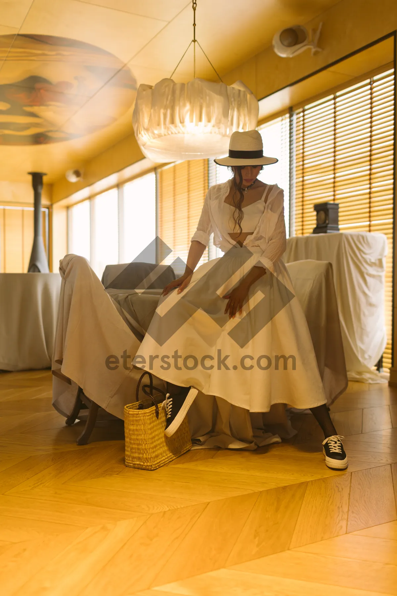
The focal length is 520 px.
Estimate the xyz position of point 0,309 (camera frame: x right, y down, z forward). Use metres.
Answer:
(-1.53, 0.09, 4.05)

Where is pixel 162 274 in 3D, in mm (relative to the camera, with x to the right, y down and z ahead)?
(-253, -167, 3684)

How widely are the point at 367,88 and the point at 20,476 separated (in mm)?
3444

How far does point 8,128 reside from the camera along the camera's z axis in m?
6.11

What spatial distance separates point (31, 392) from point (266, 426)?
1641 millimetres

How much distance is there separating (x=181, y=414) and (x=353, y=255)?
2.02m

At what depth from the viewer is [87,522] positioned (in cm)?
135

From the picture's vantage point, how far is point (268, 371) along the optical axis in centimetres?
187

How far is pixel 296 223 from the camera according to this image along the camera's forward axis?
4.44 metres

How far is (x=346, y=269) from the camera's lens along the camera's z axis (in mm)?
3418

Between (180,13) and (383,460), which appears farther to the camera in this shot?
(180,13)

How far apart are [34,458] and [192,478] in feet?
2.00

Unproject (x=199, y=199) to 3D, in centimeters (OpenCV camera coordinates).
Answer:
(1, -107, 573)

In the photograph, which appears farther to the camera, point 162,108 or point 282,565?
point 162,108

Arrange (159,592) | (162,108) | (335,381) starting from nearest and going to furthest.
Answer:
(159,592) → (335,381) → (162,108)

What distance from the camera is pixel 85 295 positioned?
2047 millimetres

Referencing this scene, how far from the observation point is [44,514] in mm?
1411

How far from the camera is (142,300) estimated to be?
86.4 inches

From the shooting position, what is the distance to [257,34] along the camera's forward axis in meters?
3.97

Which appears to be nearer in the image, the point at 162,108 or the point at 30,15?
the point at 162,108

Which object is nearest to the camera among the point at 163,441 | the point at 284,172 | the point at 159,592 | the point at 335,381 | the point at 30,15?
the point at 159,592

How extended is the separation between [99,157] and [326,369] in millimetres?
5860

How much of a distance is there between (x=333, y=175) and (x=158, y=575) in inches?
140
